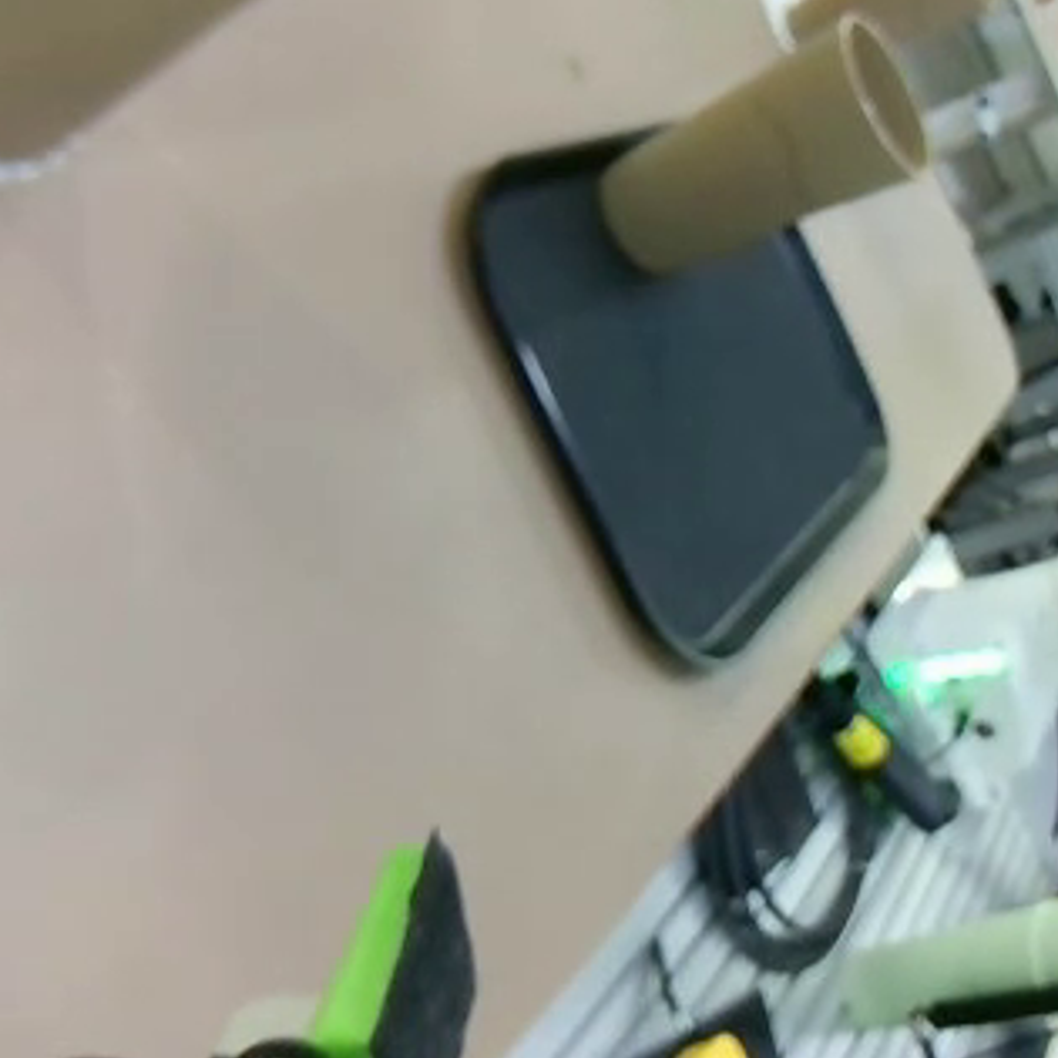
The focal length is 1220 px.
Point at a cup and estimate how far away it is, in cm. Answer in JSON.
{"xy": [821, 132], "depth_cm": 55.3}
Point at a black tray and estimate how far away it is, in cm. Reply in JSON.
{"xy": [703, 404], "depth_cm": 65.8}
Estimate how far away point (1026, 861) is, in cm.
119.8
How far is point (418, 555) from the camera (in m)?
0.45
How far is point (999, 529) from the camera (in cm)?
299.6
